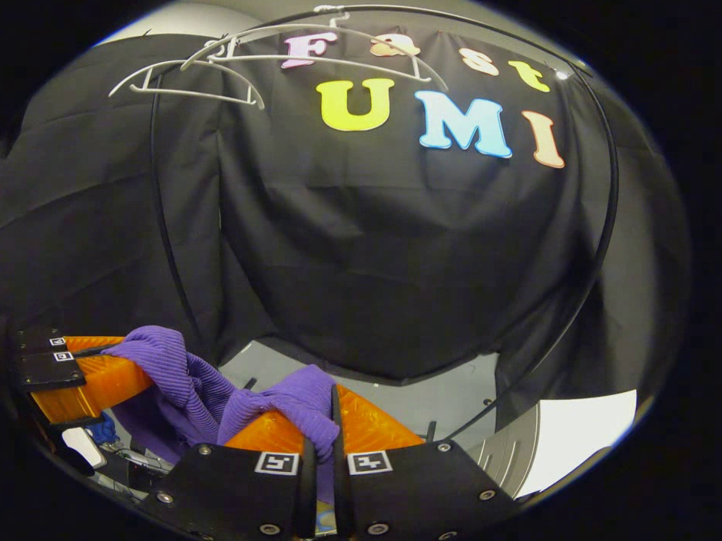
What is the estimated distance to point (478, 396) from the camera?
3.162 ft

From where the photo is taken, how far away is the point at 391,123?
751mm

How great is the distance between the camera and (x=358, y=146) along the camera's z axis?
2.608 ft

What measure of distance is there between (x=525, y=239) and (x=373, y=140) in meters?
0.70

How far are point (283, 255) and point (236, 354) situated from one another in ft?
2.10

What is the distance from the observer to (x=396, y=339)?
1.01 meters

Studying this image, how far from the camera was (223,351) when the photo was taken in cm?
101.9

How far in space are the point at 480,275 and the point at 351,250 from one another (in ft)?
1.65

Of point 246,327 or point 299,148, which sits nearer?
point 299,148

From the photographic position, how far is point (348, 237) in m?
0.88

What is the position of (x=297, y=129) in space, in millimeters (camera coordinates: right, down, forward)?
(-226, -640, 805)

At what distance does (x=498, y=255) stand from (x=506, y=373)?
2.399 ft

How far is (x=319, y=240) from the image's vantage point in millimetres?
904

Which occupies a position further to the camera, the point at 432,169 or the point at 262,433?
the point at 432,169

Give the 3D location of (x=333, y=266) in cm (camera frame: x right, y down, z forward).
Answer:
(-10.2, -1.6, 92.6)

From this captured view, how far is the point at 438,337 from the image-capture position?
1.00 meters

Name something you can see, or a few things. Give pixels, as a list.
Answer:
- purple garment [176, 375]

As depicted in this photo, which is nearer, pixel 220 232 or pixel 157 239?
pixel 157 239
